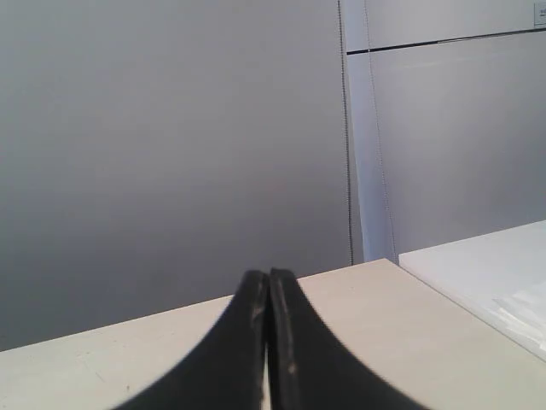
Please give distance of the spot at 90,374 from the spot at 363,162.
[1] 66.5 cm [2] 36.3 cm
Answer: 1
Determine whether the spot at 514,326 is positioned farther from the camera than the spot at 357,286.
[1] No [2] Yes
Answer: 1
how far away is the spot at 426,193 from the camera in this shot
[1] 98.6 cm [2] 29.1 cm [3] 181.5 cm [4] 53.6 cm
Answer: 1
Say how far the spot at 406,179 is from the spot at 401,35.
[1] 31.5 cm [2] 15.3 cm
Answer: 1
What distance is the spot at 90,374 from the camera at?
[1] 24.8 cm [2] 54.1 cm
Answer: 2
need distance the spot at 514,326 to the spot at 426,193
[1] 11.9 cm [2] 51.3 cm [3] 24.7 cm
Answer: 2
